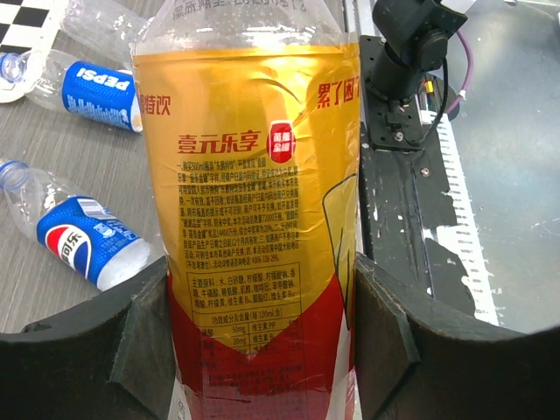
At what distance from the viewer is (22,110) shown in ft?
1.38

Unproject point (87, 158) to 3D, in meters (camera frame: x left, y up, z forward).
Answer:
(0.211, 0.056, 0.407)

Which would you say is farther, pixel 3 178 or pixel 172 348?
pixel 3 178

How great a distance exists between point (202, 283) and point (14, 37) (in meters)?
0.54

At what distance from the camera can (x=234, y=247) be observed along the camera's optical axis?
0.304 ft

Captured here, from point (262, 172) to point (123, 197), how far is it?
1.134 ft

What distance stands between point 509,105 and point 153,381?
0.60m

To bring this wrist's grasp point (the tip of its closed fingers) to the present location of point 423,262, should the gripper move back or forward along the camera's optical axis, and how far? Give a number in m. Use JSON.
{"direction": "forward", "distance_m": 0.260}

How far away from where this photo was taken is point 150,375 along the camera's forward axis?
98 mm

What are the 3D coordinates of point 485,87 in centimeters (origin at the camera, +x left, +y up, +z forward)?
(-29.9, 17.9, 55.4)

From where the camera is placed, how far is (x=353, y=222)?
0.11 m

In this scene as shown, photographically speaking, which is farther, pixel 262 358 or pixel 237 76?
pixel 262 358

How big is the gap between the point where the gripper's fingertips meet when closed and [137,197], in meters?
0.29

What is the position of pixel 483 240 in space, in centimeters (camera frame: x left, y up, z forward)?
(-23.1, -3.4, 43.3)

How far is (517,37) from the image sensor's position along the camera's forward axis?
62.2 centimetres

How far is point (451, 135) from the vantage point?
1.639 ft

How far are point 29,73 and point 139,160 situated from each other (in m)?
0.15

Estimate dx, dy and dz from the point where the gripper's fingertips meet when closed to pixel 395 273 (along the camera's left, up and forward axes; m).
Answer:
(-0.128, -0.048, 0.251)

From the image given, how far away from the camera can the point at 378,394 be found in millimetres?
98

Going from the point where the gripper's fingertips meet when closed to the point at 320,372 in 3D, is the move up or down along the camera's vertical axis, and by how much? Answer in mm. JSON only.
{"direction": "down", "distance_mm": 29}

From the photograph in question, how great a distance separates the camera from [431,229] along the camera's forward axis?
1.405ft

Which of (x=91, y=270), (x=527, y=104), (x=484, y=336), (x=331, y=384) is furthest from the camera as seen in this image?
(x=527, y=104)

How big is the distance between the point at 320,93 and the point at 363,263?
6.0 centimetres

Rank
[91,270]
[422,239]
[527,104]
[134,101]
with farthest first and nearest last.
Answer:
[527,104] → [422,239] → [134,101] → [91,270]

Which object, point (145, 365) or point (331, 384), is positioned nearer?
point (145, 365)

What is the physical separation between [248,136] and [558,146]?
588 mm

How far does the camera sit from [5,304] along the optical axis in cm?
32.9
